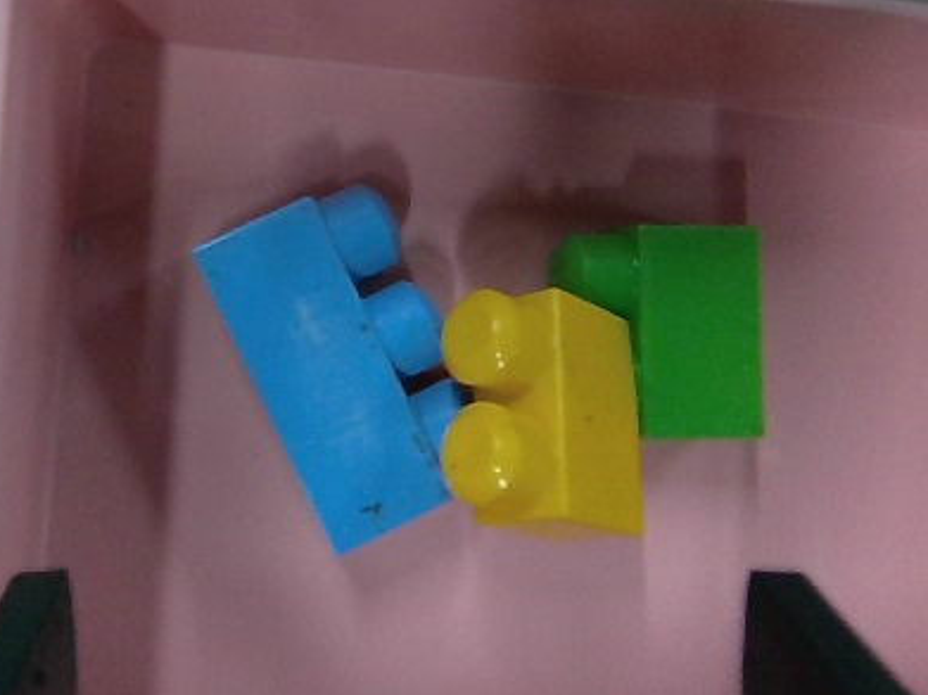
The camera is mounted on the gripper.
Tell me the along-axis distance from the gripper's tips to the box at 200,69. Report lengths in centimeters. Answer: 19.2
How much does the wrist need to advance for the fingertips to be even with the block at 687,292 (centimeters)? Answer: 17.0
Does the box lie on the left-hand or right-hand side of the gripper? Answer: left
In gripper terms, how much left/right and up/down until the tool tip points at the block at 687,292 (centimeters)? Positive means right and down. Answer: [9.2, -0.8]
Is the box higher or lower than the gripper's aim point in the wrist camera, and by what distance (centimeters)? Use signs: + is down. Answer: -7.4
